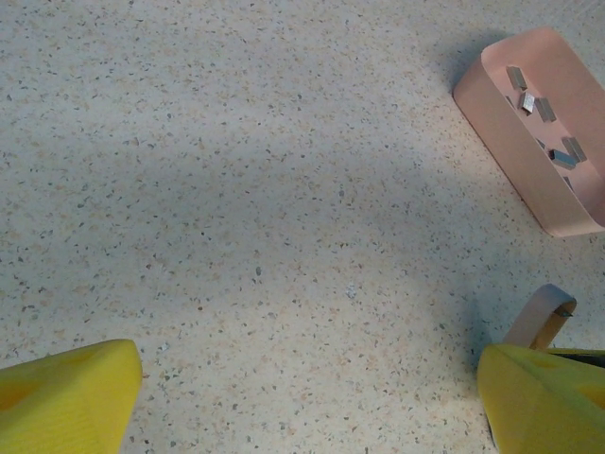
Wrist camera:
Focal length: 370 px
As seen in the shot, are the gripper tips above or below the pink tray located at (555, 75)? Below
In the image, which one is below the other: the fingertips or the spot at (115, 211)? The fingertips
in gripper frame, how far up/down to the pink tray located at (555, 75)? 4.2 centimeters up
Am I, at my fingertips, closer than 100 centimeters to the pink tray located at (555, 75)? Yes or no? Yes
